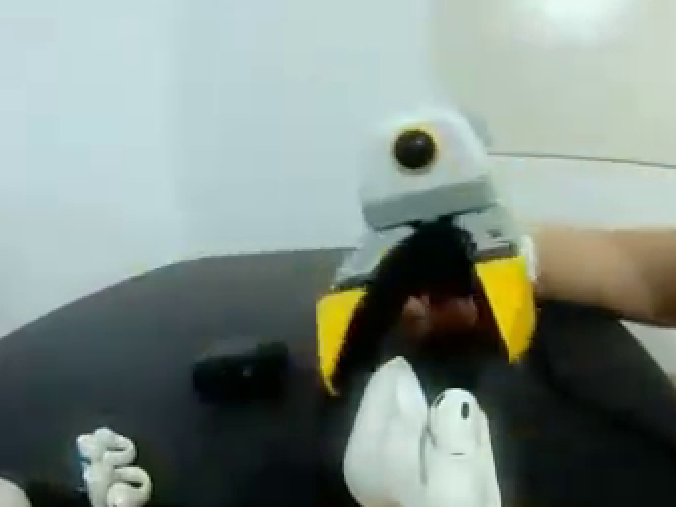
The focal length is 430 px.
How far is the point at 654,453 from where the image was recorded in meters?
0.116

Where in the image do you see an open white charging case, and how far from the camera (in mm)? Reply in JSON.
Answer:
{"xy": [421, 465], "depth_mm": 95}

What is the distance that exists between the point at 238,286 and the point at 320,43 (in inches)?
17.57

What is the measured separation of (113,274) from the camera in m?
0.651

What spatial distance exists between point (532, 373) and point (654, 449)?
0.289ft

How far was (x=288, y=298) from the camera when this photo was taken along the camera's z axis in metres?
0.417

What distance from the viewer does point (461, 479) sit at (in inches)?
3.47

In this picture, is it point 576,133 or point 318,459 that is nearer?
point 318,459

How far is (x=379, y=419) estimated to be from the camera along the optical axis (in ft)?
0.361

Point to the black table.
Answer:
[43, 409]

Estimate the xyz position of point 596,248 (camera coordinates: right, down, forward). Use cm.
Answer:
(19.3, -0.9, 28.0)

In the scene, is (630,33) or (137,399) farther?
(630,33)

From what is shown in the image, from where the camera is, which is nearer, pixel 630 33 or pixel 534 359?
pixel 534 359

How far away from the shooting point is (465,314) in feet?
0.753

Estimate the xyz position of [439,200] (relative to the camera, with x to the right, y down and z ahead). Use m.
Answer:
(0.054, -0.030, 0.228)

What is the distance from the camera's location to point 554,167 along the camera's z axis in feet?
2.047

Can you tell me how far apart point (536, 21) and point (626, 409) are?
662 mm

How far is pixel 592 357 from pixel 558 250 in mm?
108

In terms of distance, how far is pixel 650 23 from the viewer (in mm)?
514
